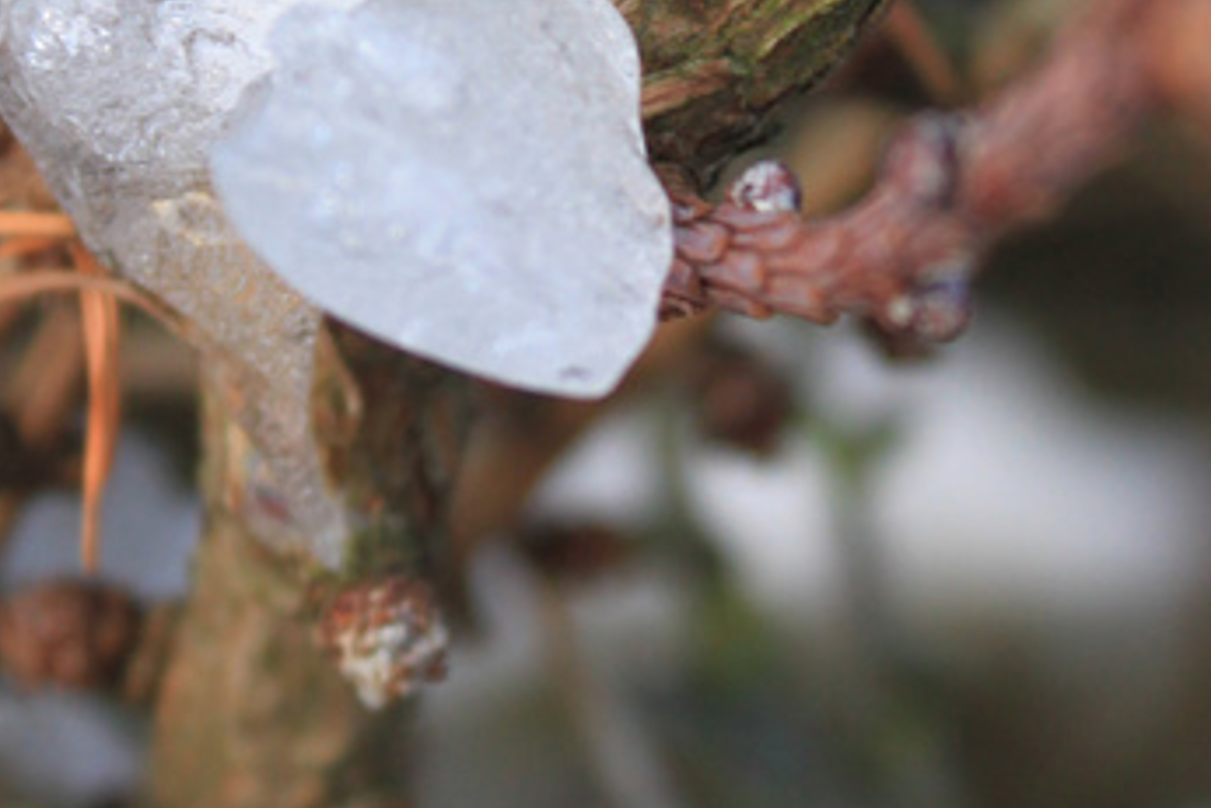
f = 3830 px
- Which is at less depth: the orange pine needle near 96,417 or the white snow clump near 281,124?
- the white snow clump
